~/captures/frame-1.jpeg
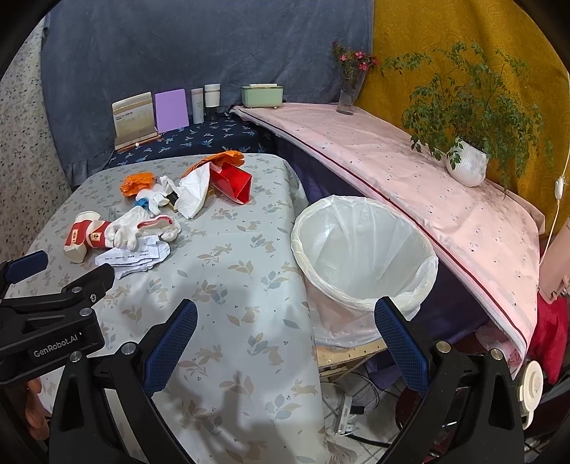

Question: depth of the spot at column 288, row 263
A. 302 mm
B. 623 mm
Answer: A

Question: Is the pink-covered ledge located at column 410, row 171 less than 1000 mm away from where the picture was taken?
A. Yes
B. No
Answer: A

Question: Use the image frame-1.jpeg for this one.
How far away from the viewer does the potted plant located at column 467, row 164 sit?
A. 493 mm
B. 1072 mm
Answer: A

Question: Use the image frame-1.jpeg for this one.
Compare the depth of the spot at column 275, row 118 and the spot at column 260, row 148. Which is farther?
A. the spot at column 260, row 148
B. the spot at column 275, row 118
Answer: A

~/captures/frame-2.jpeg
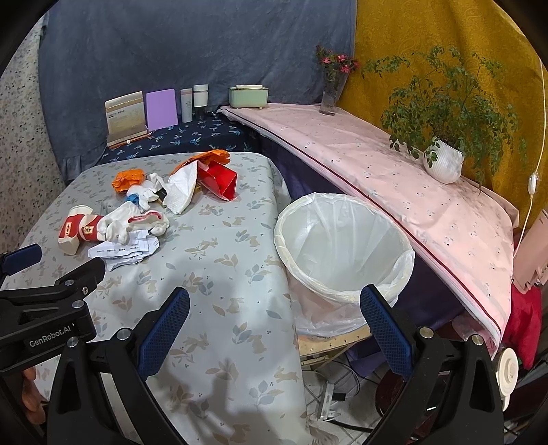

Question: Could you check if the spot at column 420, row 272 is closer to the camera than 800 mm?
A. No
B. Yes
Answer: B

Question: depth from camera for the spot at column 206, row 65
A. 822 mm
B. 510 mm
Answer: A

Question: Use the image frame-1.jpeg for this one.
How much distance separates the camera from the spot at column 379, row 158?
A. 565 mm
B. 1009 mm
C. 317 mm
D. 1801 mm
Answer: A

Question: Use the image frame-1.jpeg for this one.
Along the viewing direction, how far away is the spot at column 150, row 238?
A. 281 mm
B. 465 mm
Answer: A

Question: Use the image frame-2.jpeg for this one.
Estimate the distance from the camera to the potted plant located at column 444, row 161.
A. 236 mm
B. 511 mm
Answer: B

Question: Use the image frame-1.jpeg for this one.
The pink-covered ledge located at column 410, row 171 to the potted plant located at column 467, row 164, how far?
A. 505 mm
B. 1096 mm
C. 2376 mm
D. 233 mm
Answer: D

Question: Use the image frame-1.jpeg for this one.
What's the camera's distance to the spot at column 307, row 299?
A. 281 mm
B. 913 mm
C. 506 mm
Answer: A

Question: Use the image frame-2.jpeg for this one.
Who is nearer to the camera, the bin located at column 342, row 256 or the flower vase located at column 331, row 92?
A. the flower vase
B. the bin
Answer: B

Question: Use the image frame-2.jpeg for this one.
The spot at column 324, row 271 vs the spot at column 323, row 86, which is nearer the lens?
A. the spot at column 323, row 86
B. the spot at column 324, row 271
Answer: B

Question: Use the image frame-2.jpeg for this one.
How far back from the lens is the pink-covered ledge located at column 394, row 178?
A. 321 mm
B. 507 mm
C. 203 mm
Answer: B

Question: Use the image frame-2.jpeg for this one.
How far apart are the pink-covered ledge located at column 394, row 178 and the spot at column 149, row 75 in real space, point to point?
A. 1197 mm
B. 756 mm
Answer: A

